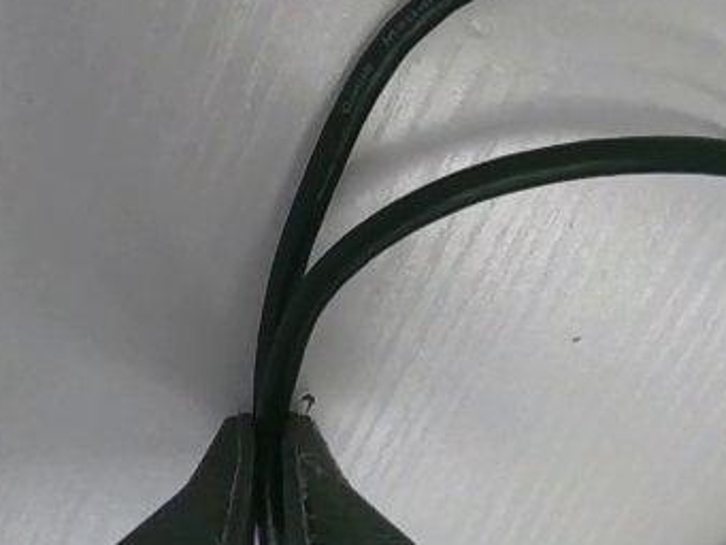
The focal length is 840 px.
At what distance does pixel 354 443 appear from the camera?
0.151m

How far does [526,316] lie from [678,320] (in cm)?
2.8

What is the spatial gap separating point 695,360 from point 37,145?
0.120 meters

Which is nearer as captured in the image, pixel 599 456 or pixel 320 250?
pixel 320 250

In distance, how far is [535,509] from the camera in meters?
0.161

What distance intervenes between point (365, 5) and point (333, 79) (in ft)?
0.038

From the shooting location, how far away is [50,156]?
128mm

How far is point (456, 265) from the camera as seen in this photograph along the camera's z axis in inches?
5.67

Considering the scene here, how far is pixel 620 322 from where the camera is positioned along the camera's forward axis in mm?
152

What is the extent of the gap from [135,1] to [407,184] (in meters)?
0.050

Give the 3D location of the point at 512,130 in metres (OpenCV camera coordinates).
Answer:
(0.024, -0.022, 0.139)

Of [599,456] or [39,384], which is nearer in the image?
[39,384]

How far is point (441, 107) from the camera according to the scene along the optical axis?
0.136 m

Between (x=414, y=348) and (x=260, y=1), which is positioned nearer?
(x=260, y=1)

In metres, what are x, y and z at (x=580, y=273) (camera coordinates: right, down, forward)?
(0.037, 0.000, 0.148)

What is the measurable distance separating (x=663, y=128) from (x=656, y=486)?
6.8 centimetres

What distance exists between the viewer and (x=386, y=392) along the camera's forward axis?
0.149 meters

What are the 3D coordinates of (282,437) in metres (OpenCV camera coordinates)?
(-0.014, 0.028, 0.140)

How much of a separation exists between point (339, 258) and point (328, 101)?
0.97 inches

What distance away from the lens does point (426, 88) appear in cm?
13.5

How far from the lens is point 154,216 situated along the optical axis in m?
0.133
